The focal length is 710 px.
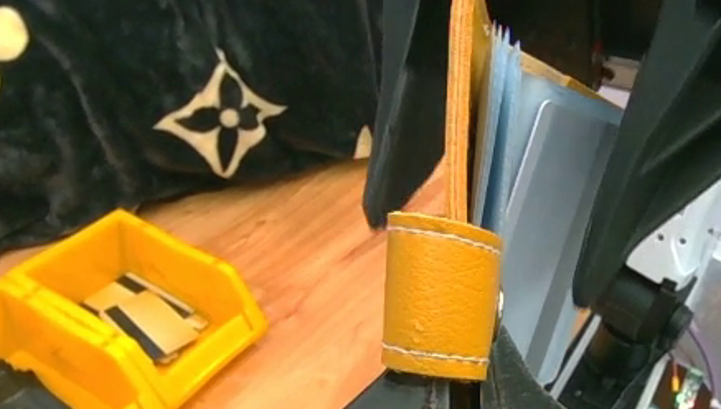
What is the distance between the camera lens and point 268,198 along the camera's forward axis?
87.6 cm

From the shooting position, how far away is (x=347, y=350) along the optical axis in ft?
2.28

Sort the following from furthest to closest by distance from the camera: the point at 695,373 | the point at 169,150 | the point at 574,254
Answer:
the point at 169,150 → the point at 695,373 → the point at 574,254

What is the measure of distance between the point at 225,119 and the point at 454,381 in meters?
0.72

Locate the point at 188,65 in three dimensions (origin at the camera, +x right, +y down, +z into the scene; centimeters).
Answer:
(-16.9, -14.0, 76.5)

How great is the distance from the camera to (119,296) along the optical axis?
2.369 ft

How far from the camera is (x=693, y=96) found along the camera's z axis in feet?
0.59

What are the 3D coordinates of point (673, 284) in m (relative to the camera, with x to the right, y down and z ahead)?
(0.263, 0.067, 0.565)

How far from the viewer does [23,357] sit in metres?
0.66

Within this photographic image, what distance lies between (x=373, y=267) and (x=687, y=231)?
35.1 cm

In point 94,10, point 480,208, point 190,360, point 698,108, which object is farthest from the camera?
point 94,10

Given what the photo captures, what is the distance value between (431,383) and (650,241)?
0.52 m

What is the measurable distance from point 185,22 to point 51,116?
157 mm

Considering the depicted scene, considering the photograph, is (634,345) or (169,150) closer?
(634,345)

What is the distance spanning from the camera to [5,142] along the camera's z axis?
0.72 metres

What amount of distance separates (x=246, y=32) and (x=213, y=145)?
12.6cm

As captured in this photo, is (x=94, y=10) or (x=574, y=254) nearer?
(x=574, y=254)

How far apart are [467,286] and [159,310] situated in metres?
0.64

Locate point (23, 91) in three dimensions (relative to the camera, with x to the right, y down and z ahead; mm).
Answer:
(-304, -103, 714)

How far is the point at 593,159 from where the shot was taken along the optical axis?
19.6 centimetres

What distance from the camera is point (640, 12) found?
7.94 inches

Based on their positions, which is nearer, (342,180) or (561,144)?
(561,144)

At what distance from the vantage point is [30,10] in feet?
2.32
